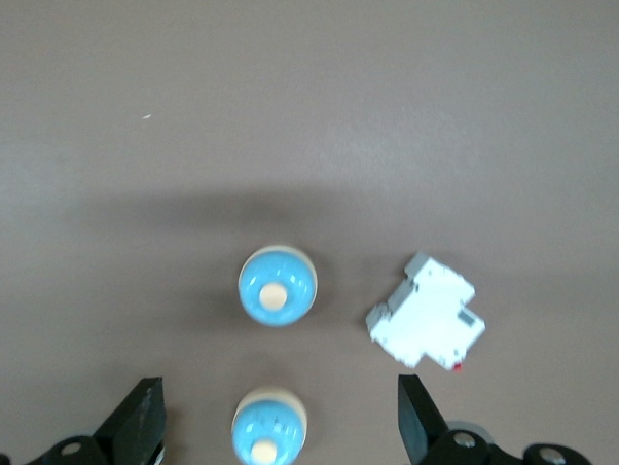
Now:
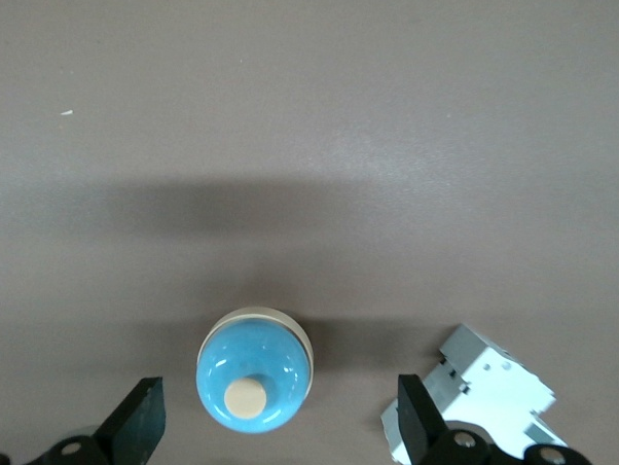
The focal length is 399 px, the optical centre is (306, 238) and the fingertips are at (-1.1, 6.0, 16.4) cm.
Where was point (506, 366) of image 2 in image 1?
[442, 271]
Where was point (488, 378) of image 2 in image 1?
[431, 279]
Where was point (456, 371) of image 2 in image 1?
[412, 280]
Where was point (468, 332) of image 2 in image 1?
[423, 255]
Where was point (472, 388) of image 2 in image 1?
[420, 287]
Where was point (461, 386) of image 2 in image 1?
[413, 287]
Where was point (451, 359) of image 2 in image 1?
[410, 274]
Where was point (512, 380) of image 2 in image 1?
[446, 280]
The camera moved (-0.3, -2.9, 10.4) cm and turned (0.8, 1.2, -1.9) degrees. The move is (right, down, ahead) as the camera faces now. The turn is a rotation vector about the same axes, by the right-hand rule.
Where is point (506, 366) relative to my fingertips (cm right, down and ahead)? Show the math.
In image 1: (442, 271)
Lens distortion: small
With the camera's turn undone = (442, 271) rotated by (-0.8, -1.2, 1.9) degrees = (432, 281)
Disparity in y = 281 - 366 = -85 px
Pixels from centre = 281 - 238 = 43 px
Depth = (focal length * move down - pixels from centre * move ahead) / disparity = (399 * (-2.9) - 43 * 10.4) / (-85) = (-1157.1 - 447.2) / (-85) = -1604.3 / (-85) = 18.9 cm
Right of the camera ~ 9.6 cm
Down from the camera ~ 6.2 cm
Offset = (right, down, depth) - fingertips = (9.6, 6.2, 18.9) - (-1.1, 6.0, 16.4) = (10.7, 0.2, 2.5) cm
If I closed now, would that point be between the fingertips? no
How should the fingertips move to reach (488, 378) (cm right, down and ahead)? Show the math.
In image 1: (431, 279)
Lens distortion: small
With the camera's turn undone = (431, 279) rotated by (-0.8, -1.2, 1.9) degrees = (421, 288)
Disparity in y = 288 - 378 = -90 px
Pixels from centre = 288 - 238 = 50 px
Depth = (focal length * move down - pixels from centre * move ahead) / disparity = (399 * (-2.9) - 50 * 10.4) / (-90) = (-1157.1 - 520) / (-90) = -1677.1 / (-90) = 18.6 cm
Right of the camera = (x - centre x) * depth / focal length = (488 - 306) * 18.6 / 399 = 8.5 cm
Down from the camera = (y - centre y) * depth / focal length = (378 - 238) * 18.6 / 399 = 6.5 cm
Offset = (right, down, depth) - fingertips = (8.5, 6.5, 18.6) - (-1.1, 6.0, 16.4) = (9.6, 0.5, 2.2) cm
If I closed now, would that point be between the fingertips? no
